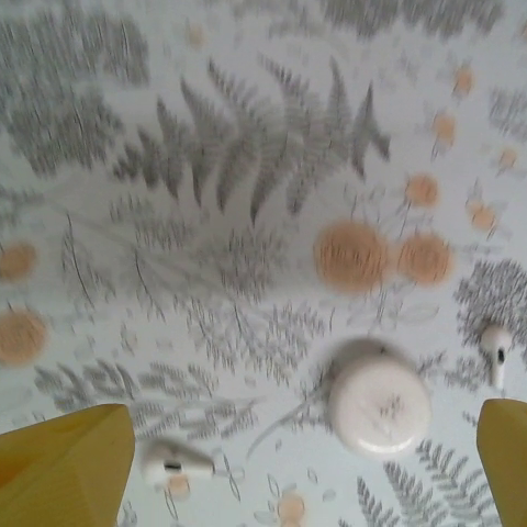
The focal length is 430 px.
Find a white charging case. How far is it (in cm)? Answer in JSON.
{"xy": [381, 404], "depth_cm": 19.8}
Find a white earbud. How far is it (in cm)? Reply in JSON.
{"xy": [175, 464], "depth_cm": 19.7}
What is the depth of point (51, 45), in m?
0.246
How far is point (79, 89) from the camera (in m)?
0.242
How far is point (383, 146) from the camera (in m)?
0.248
